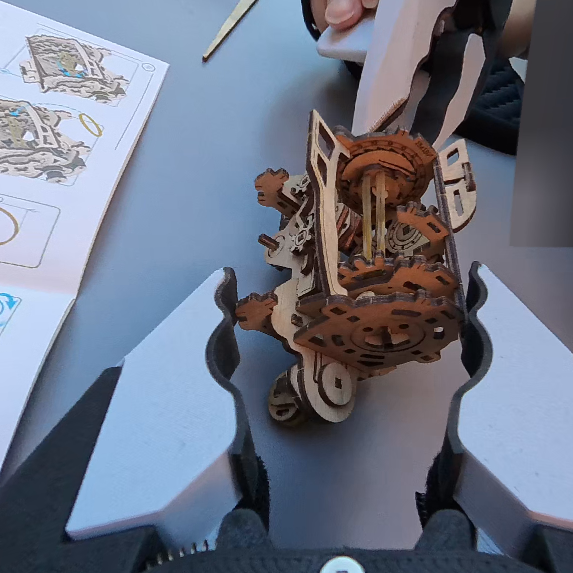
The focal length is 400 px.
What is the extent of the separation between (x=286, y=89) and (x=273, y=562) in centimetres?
26.7

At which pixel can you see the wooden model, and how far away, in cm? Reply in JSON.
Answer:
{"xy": [363, 279], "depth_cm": 12.3}

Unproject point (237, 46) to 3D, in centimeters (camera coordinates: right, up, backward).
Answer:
(-2.6, 15.1, -27.2)

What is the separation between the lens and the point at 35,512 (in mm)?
68

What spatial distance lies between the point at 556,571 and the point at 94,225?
176 mm

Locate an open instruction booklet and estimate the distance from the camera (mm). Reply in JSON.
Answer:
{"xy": [4, 154], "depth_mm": 179}

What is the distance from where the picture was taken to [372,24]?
17.9cm

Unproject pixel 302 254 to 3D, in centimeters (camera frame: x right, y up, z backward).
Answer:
(0.8, 1.1, -14.2)

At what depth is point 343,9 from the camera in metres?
0.185

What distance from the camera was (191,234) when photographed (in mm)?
189

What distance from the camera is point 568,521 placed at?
0.052 m

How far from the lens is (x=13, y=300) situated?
153 mm

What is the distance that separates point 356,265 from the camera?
120 millimetres

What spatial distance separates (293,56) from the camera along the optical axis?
0.941ft
